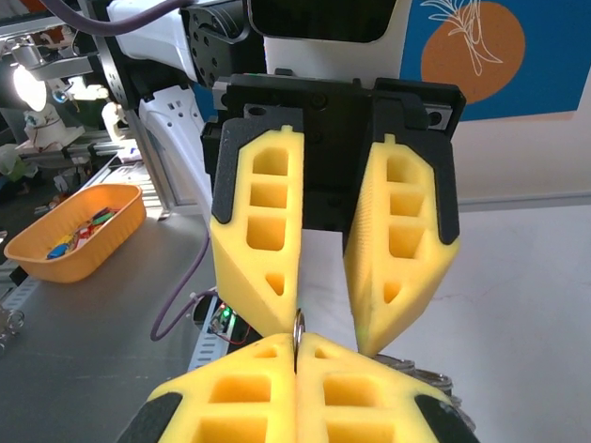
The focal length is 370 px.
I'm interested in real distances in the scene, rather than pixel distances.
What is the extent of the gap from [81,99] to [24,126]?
0.23 meters

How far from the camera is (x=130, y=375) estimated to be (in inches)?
18.56

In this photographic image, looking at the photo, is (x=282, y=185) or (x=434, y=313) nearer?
(x=282, y=185)

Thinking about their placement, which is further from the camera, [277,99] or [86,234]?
[86,234]

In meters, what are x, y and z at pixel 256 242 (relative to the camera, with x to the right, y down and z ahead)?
(-0.011, 0.006, 0.108)

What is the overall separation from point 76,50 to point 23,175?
9.065 feet

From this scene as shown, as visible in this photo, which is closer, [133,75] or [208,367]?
[208,367]

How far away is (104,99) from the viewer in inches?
43.97

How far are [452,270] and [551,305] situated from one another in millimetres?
127

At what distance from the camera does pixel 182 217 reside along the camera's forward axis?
0.77m

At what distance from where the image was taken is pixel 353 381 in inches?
2.83

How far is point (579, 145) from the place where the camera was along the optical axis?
68.0 centimetres

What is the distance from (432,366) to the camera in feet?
1.42

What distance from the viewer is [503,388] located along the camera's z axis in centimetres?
40.1

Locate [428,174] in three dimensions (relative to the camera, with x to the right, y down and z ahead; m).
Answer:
(0.042, -0.015, 0.116)

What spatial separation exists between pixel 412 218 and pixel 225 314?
1.498ft

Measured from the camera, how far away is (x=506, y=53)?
59.3 cm
